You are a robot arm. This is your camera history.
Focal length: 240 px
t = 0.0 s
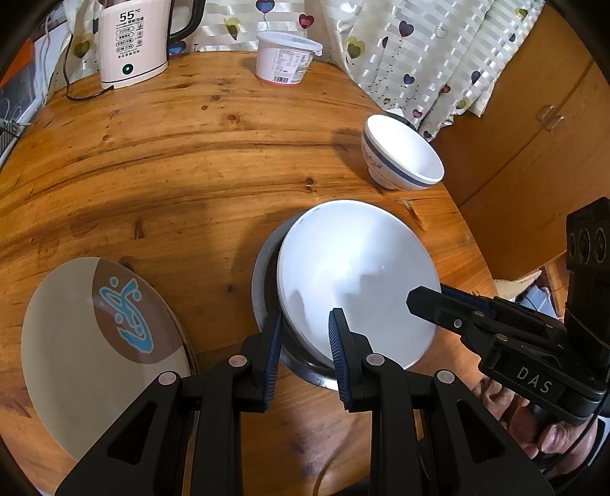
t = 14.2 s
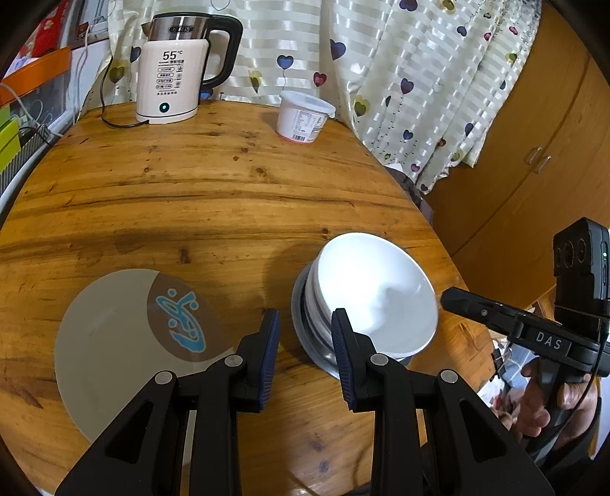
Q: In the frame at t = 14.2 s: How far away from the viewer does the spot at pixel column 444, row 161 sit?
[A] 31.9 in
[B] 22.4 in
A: A
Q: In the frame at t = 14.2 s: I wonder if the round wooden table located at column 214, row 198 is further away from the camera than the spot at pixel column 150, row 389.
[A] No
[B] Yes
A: B
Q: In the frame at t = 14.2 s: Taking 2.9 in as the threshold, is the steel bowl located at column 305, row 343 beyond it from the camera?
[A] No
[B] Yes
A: B
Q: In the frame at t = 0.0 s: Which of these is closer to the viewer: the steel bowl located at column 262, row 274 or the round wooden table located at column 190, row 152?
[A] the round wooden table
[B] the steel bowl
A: B
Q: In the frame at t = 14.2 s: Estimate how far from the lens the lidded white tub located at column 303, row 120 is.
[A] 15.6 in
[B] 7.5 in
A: A
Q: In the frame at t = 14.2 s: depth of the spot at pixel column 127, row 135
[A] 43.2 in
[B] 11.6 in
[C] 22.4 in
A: B
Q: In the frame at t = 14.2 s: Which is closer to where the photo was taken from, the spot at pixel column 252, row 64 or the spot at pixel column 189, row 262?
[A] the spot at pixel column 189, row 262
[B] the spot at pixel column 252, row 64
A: A
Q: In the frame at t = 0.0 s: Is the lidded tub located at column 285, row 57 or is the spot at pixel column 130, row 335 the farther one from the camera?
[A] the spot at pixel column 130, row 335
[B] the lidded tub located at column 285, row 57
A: B
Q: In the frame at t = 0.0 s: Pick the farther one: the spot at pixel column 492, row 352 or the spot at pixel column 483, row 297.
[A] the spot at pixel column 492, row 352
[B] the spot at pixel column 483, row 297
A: B
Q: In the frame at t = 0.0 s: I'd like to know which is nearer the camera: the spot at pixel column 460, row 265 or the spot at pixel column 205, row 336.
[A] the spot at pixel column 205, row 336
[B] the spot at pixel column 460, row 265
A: A
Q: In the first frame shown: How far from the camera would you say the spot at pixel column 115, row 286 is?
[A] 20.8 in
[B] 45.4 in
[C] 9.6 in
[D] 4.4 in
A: D
